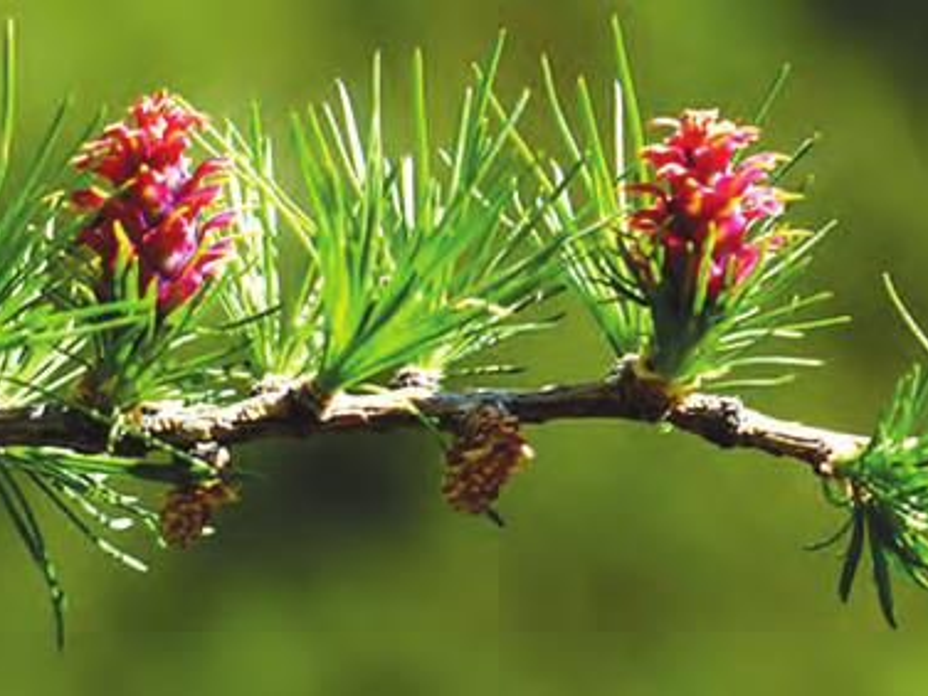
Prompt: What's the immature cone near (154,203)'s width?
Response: approximately 1cm

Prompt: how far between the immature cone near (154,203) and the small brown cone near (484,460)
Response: approximately 3cm

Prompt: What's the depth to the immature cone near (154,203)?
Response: approximately 23cm

